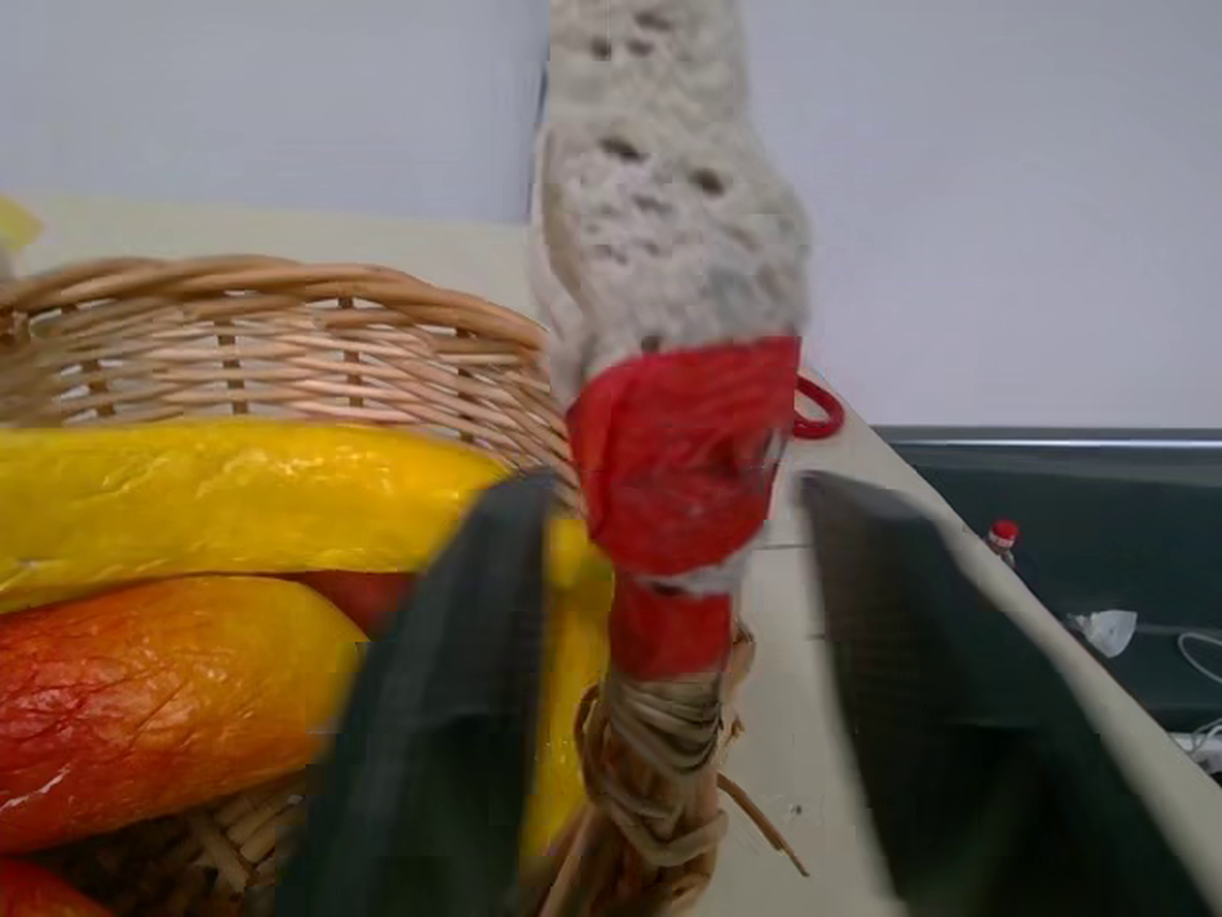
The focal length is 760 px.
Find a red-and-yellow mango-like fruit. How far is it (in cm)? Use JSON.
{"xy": [155, 698], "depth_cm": 13.7}
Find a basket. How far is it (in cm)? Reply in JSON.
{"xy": [121, 339], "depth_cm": 19.8}
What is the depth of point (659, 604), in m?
0.082
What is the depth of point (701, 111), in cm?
7.6
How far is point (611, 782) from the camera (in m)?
0.093
